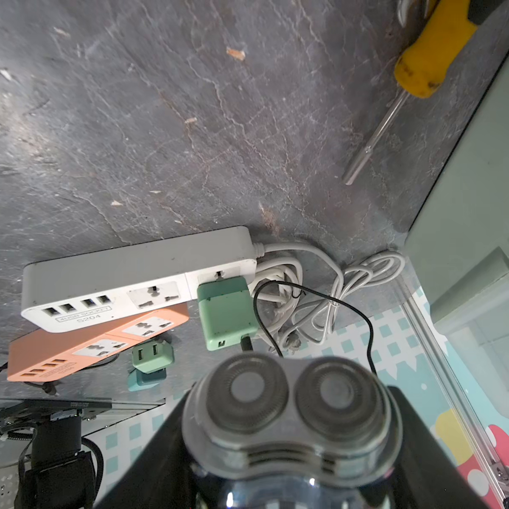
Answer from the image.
- From this photo, how wide is the white power strip seen at (x=81, y=290)?
[A] 2.8 cm
[B] 5.3 cm
[C] 10.1 cm
[D] 1.5 cm
- B
- From the camera, how far is the white power strip seen at (x=81, y=290)?
[A] 37.0 cm
[B] 71.7 cm
[C] 9.9 cm
[D] 19.1 cm
- D
- How wide is the plugged green adapter seen at (x=225, y=301), for grasping purposes?
[A] 7.6 cm
[B] 4.0 cm
[C] 14.3 cm
[D] 2.1 cm
- B
- Tell me how far into the scene the plugged green adapter seen at (x=225, y=301) sits, measured from the camera.
[A] 22.8 cm
[B] 39.6 cm
[C] 13.2 cm
- A
- how far is the plugged green adapter seen at (x=225, y=301) from the white power strip seen at (x=81, y=290) in real life
[A] 5.4 cm
[B] 9.7 cm
[C] 17.6 cm
[D] 3.0 cm
- B
